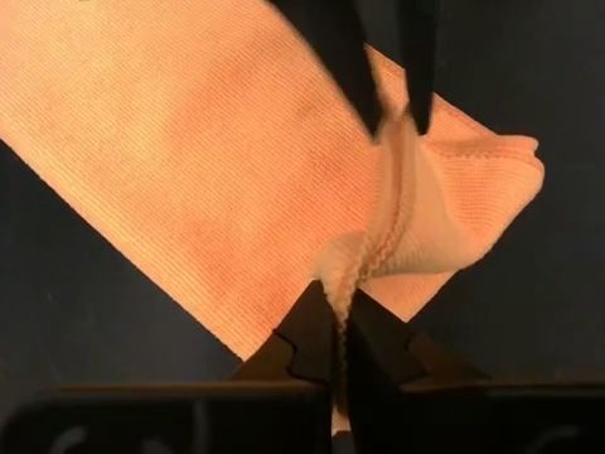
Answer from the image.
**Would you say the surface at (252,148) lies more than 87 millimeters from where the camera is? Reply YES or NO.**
YES

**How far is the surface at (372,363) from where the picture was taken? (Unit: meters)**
0.069 meters from the camera.

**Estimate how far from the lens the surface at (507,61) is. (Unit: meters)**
Its depth is about 0.202 meters.

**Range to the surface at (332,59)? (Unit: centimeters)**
Around 13.0 centimeters.

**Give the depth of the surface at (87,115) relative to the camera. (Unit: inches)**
I'd say 7.9 inches.

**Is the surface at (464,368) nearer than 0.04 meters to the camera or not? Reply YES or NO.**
NO

